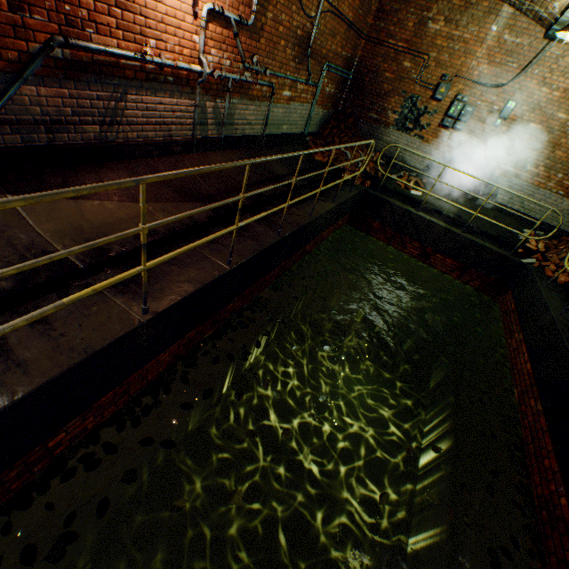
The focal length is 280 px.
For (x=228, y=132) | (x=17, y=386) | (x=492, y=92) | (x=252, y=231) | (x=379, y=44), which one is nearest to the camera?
(x=17, y=386)

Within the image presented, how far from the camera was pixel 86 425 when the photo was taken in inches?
110

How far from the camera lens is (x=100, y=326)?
2.46 meters

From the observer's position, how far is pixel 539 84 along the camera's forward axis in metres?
7.25

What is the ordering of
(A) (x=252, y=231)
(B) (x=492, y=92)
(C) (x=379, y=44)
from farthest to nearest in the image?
(C) (x=379, y=44) → (B) (x=492, y=92) → (A) (x=252, y=231)

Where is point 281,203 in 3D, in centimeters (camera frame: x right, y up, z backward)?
(-6, 163, -568)

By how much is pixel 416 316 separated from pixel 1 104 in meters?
9.86

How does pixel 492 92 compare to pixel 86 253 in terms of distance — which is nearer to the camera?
pixel 86 253

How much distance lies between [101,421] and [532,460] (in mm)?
5610

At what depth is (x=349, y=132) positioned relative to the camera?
9508mm

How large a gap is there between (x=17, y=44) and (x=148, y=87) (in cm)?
147

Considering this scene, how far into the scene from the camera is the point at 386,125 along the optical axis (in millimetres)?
9250

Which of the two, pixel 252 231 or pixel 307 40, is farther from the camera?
pixel 307 40

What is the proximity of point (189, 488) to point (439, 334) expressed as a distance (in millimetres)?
7996

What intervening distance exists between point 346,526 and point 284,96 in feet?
31.4

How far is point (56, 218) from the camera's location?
307 cm

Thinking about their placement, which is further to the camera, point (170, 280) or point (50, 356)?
point (170, 280)

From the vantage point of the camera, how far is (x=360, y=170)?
280 inches

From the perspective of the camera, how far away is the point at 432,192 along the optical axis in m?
9.01

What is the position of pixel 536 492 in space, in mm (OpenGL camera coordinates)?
(3272, -2707, -3693)

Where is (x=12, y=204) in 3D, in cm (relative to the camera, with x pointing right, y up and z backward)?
(-130, 39, -136)

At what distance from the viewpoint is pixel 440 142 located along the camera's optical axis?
344 inches

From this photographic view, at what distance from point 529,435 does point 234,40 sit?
7.78m
